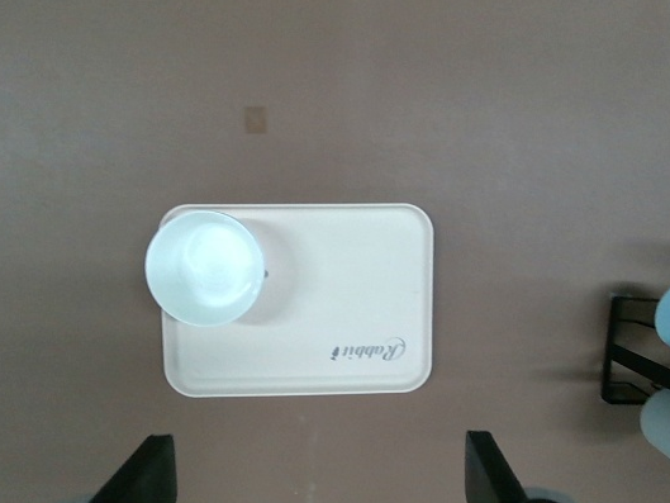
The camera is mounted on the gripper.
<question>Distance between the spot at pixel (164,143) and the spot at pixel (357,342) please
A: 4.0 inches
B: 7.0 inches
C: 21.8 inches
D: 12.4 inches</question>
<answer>D</answer>
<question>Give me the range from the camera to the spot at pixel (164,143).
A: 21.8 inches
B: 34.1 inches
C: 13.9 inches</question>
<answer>A</answer>
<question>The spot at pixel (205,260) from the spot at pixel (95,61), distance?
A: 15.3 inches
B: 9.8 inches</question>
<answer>B</answer>
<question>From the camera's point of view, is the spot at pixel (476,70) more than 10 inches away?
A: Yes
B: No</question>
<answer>A</answer>
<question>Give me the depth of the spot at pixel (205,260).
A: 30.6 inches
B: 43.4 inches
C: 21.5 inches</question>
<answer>C</answer>
